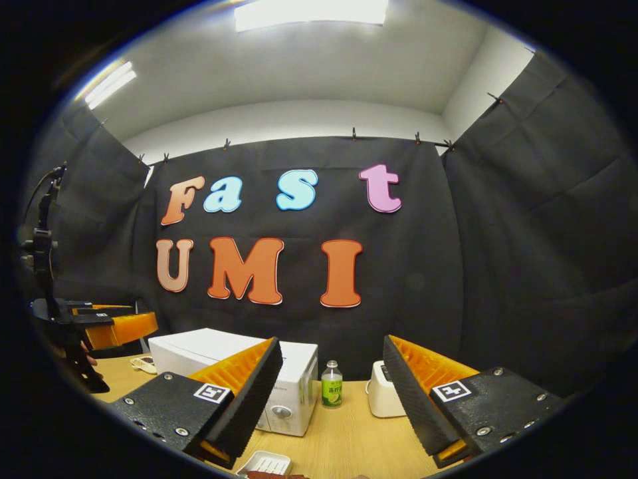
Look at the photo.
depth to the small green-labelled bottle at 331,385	46.7 cm
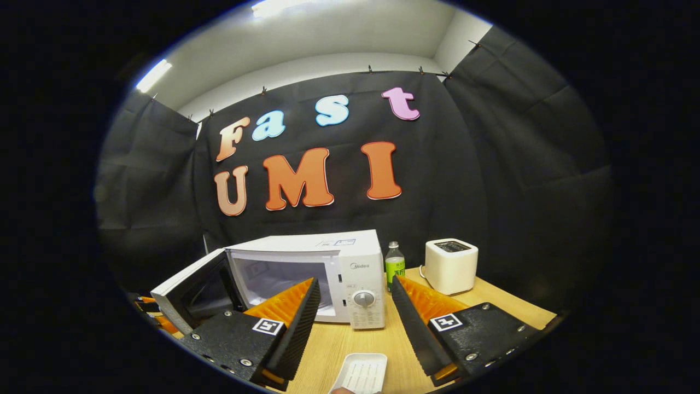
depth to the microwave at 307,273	59.2 cm
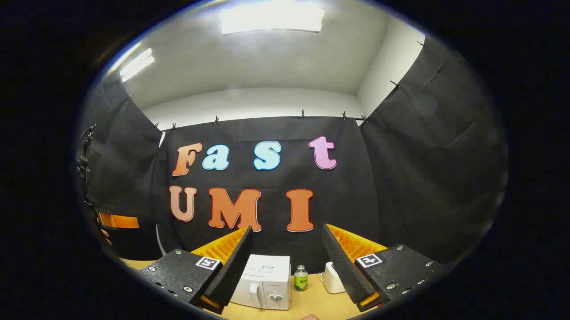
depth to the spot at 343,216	76.7 cm
